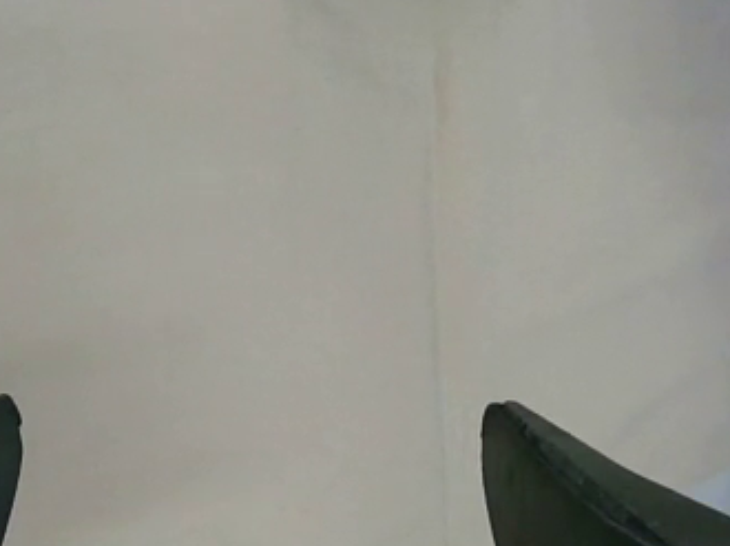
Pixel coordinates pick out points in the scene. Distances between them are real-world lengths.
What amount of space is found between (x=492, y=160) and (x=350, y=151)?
0.087 metres

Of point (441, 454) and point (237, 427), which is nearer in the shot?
point (237, 427)

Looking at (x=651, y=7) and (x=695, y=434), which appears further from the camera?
(x=695, y=434)

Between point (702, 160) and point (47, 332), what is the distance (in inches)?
16.15

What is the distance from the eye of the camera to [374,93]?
40.0 cm

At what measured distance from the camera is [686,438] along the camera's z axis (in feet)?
1.908

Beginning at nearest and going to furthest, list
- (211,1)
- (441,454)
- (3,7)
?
1. (3,7)
2. (211,1)
3. (441,454)

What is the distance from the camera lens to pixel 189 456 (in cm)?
36.2

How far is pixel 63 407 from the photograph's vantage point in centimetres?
32.6

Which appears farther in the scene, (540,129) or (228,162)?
(540,129)

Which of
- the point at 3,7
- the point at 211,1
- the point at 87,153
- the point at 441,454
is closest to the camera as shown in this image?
the point at 3,7

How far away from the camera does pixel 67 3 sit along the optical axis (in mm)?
312

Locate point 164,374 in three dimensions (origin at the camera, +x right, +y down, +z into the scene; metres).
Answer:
(-0.083, 0.042, 0.351)

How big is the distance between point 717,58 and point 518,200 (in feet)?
0.605

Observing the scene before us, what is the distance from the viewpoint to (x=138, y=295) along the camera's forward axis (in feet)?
1.117

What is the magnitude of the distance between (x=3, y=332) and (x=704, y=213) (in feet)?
1.405

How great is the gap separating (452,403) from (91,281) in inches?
8.00

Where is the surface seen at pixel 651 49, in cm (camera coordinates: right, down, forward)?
(16.0, -12.6, 51.3)

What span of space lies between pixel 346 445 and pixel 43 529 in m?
0.146

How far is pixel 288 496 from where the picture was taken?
0.395 meters

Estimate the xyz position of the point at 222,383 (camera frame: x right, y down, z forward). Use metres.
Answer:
(-0.061, 0.047, 0.368)

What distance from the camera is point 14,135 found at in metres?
0.306

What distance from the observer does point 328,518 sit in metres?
0.411
